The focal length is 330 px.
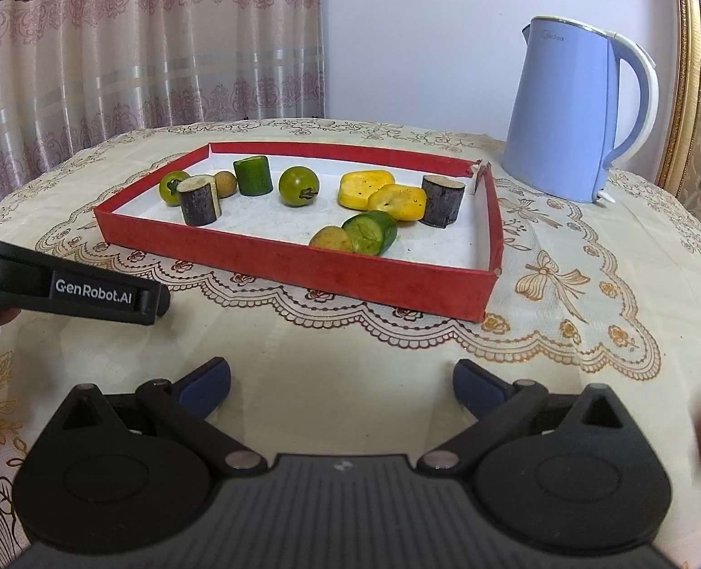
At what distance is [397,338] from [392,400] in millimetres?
38

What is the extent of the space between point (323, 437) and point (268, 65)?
1.30m

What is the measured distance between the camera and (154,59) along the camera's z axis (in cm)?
73.2

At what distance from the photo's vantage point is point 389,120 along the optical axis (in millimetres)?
1147

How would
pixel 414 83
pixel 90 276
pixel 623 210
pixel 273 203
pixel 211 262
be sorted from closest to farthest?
1. pixel 90 276
2. pixel 211 262
3. pixel 273 203
4. pixel 623 210
5. pixel 414 83

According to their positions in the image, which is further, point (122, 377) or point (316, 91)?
point (316, 91)

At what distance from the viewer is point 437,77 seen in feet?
3.15

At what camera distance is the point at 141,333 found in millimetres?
168

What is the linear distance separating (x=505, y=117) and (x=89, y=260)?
113.6 cm

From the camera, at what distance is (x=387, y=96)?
1.10m

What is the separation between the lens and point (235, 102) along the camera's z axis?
98.9 cm

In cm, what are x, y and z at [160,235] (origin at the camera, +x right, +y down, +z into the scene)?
(-13.4, -3.4, 21.1)

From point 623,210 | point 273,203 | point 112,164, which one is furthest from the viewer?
point 112,164

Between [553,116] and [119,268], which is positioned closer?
[119,268]

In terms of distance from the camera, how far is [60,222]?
28.6 centimetres

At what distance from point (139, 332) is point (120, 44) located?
3.255 feet

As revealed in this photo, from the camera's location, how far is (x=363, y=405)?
0.14 meters

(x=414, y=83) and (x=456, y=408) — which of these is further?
(x=414, y=83)

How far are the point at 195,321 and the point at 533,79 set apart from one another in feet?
1.44

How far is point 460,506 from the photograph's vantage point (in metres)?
0.04

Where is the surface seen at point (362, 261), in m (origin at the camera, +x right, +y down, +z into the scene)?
(0.006, -0.012, 0.170)

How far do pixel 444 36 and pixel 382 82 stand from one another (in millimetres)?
298

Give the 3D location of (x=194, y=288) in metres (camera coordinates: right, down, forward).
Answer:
(-0.100, 0.003, 0.200)
